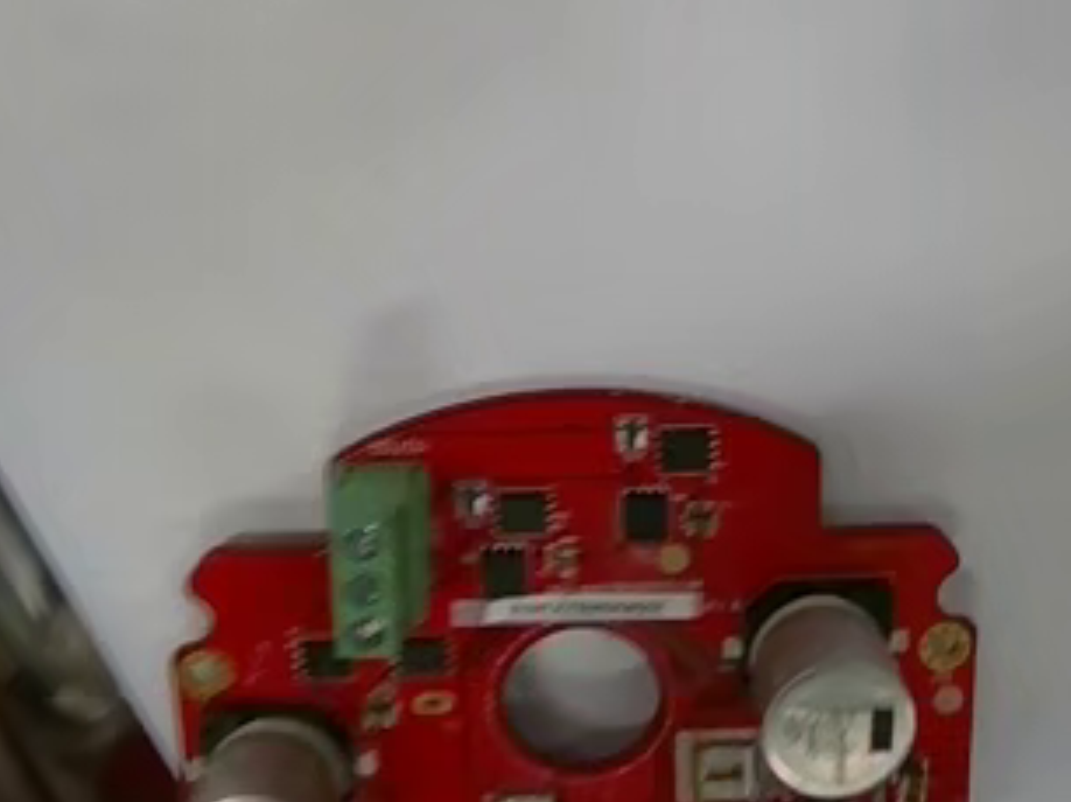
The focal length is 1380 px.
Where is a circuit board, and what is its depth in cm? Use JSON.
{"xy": [561, 583], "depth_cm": 15.3}
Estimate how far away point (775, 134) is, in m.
0.141
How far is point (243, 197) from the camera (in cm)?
14.0
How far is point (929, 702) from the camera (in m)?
0.160
